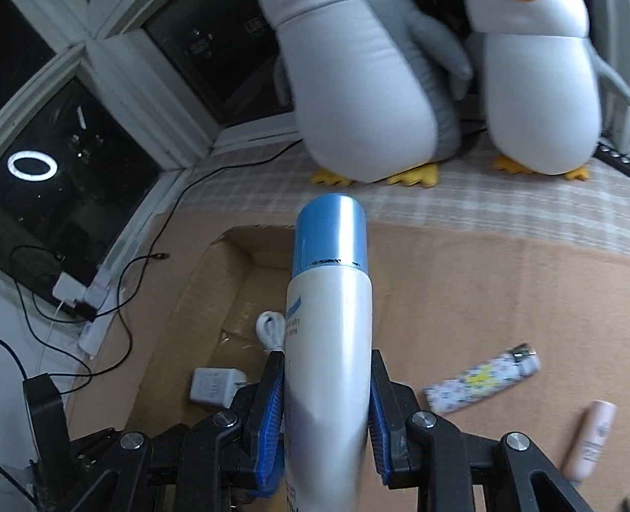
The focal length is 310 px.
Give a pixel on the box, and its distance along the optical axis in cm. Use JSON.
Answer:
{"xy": [201, 292], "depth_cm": 29.1}

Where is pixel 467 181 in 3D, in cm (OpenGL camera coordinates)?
(15.5, 7.8, -28.7)

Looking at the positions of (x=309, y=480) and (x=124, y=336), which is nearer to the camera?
(x=309, y=480)

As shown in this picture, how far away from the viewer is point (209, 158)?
590 mm

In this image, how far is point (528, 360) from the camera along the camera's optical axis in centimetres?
16.7

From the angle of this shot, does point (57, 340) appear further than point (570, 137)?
Yes

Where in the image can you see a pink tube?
(591, 439)

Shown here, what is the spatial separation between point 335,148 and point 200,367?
254 millimetres

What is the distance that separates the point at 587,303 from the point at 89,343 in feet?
2.097

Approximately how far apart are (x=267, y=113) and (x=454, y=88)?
1.195ft

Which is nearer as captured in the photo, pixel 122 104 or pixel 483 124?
pixel 483 124

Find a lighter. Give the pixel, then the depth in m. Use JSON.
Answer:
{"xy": [482, 378], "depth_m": 0.176}

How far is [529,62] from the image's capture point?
16.8 cm

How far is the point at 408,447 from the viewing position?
6.7cm

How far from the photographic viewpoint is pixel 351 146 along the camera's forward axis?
29.3cm

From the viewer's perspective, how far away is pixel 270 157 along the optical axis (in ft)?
1.571

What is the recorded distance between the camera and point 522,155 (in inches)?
9.35

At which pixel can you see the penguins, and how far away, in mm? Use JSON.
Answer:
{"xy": [363, 59], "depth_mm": 227}

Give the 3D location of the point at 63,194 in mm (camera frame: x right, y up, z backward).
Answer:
(-463, 124, -431)

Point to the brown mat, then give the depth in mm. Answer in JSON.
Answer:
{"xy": [500, 292], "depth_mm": 212}

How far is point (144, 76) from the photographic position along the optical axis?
443 mm

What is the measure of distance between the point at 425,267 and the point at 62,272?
53.3cm
